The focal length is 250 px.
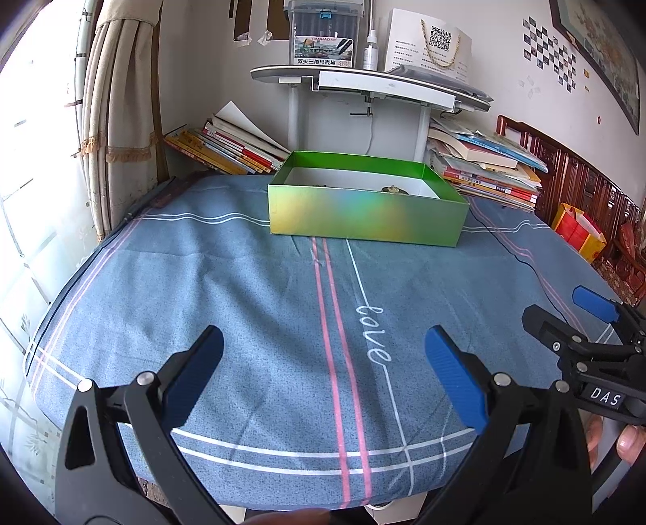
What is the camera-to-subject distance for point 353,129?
0.63 metres

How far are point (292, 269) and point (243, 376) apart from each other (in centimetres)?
14.0

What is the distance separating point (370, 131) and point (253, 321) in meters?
0.62

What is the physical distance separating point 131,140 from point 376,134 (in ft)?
2.01

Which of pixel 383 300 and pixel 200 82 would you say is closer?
pixel 383 300

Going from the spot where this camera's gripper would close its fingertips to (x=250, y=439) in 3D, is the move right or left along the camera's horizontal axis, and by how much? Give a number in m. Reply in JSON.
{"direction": "left", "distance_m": 0.049}

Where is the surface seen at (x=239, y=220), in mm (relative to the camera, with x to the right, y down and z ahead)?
(-126, -54, 358)

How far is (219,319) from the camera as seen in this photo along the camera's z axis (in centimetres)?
21.5

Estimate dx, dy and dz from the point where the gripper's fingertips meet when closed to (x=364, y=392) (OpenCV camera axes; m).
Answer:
(0.032, 0.069, 0.036)

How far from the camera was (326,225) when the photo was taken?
0.33 m

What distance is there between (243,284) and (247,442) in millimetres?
163

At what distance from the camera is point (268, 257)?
0.970ft

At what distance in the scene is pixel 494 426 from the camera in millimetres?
43

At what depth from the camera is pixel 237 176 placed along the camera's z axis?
511 millimetres

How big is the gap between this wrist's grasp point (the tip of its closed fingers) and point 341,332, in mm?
92

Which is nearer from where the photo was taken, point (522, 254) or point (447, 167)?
point (522, 254)

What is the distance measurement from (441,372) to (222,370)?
162 millimetres

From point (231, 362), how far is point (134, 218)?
374 millimetres

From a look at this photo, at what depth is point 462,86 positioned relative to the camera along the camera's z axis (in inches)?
13.59

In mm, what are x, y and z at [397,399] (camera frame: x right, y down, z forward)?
(58, 109, 162)

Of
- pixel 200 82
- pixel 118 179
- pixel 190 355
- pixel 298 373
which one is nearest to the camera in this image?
pixel 190 355

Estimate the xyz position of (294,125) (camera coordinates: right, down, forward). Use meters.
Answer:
(-0.069, -0.322, 0.552)

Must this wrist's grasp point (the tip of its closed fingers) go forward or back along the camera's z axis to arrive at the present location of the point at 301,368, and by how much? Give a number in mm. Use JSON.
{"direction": "forward", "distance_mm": 51}

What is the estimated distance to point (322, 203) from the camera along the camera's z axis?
12.14 inches

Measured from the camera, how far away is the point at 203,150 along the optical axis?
48.9cm

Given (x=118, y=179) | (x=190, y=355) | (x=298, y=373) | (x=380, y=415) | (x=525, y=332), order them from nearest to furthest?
(x=190, y=355), (x=380, y=415), (x=298, y=373), (x=525, y=332), (x=118, y=179)

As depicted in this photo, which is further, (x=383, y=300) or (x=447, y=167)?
(x=447, y=167)
